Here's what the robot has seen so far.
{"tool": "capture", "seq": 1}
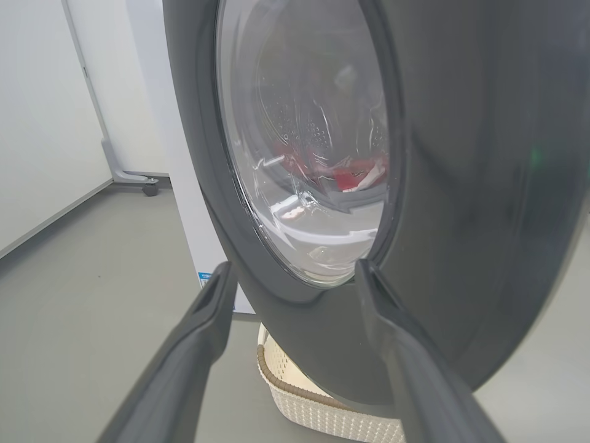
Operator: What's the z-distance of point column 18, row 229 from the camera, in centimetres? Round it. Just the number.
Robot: 81
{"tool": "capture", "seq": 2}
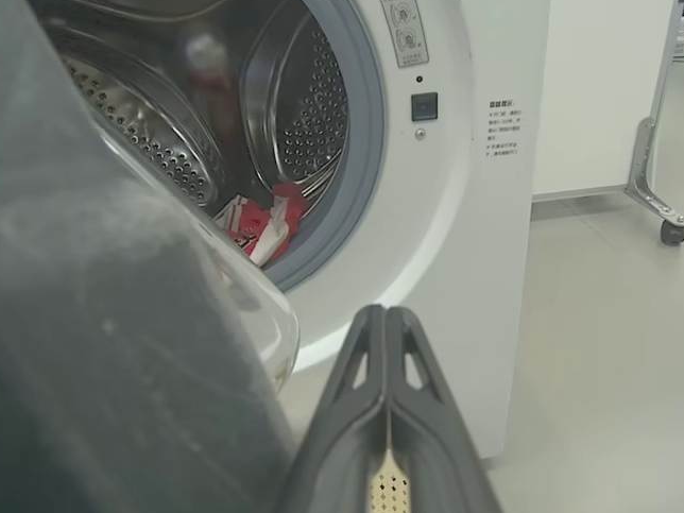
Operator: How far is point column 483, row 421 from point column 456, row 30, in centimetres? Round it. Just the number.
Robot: 41
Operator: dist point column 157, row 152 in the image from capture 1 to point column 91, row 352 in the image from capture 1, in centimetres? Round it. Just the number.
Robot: 77
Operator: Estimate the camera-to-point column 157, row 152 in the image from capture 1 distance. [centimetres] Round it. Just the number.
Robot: 114
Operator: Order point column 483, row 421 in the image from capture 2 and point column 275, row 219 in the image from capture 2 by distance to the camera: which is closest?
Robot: point column 275, row 219 in the image from capture 2
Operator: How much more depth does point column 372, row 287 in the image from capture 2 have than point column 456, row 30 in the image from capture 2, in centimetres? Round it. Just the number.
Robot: 11
